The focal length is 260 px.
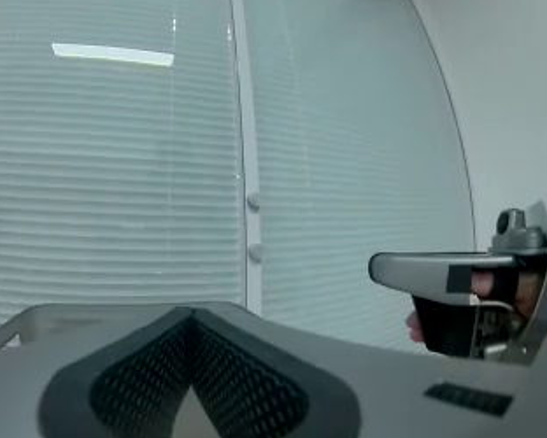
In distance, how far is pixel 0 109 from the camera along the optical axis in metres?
0.302

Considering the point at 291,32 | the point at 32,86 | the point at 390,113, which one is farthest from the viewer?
the point at 390,113

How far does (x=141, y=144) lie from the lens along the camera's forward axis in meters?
0.458

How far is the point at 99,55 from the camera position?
0.412 m

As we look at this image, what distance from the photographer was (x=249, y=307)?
0.548 meters

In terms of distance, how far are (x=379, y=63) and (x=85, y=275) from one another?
1.141 metres

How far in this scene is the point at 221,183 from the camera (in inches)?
21.50

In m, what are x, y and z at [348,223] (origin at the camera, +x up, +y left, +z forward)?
(-0.013, -0.198, 0.732)

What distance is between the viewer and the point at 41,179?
0.352 m

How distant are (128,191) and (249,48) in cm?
49.4

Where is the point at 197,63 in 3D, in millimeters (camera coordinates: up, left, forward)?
(362, 161, 534)

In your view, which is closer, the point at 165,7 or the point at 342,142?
the point at 165,7

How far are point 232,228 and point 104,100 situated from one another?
1.244 ft

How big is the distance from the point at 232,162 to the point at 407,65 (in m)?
0.980

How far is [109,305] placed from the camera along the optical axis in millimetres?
412

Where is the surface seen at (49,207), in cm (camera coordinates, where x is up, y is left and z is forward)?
(1.0, 39.1, 36.1)

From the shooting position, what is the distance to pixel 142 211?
45.5cm

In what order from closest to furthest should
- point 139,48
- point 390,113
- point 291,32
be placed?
point 139,48 → point 291,32 → point 390,113

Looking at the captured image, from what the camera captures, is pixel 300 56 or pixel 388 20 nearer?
pixel 300 56

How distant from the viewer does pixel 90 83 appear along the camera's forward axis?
1.322ft

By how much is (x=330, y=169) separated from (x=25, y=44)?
80.1 centimetres

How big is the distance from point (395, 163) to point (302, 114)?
0.385m

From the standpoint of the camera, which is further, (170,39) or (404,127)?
(404,127)
